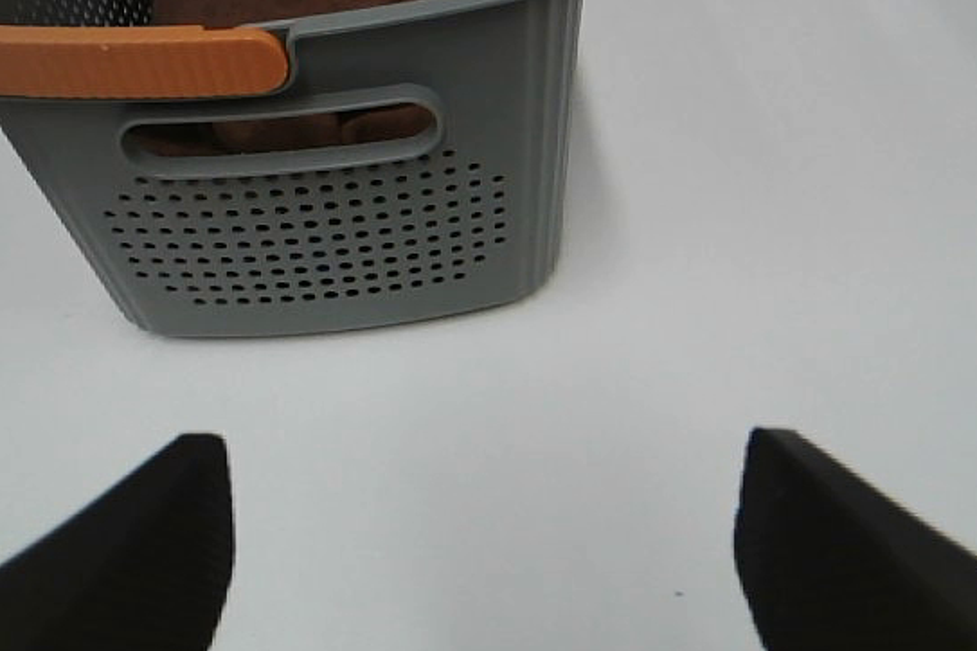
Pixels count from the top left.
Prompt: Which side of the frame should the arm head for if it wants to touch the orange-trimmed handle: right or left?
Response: left

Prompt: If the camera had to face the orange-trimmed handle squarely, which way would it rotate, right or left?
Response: left

